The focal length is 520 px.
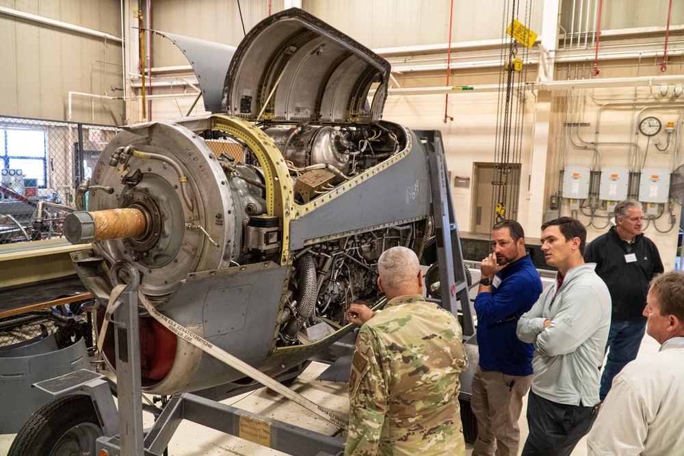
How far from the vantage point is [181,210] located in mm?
2834

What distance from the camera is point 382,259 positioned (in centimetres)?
226

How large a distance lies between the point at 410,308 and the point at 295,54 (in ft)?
8.71

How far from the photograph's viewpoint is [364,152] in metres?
4.61

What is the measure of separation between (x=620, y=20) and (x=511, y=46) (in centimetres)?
276

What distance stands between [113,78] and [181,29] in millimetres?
2277

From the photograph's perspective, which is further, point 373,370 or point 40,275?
point 40,275

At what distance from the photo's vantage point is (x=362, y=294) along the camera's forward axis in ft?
14.1

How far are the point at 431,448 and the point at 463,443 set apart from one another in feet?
0.74

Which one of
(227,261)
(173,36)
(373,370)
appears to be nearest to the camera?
(373,370)

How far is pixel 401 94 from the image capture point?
31.8ft

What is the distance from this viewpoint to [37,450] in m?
3.06

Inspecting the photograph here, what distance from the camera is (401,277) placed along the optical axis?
86.7 inches

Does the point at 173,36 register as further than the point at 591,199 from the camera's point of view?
No

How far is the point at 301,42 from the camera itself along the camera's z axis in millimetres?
3986

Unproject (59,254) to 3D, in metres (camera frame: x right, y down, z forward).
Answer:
(-3.02, 0.28, 5.55)

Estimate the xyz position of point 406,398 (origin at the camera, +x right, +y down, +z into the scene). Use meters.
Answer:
(0.26, 0.68, 2.08)

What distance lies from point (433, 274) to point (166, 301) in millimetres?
3473

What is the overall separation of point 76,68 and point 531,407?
1311 centimetres

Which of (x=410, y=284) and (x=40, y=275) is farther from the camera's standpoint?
(x=40, y=275)

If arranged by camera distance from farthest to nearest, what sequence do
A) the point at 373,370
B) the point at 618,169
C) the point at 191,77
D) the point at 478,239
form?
the point at 191,77, the point at 618,169, the point at 478,239, the point at 373,370

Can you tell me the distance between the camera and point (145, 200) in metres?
2.89

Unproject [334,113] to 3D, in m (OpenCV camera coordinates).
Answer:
(-0.07, -1.09, 4.96)
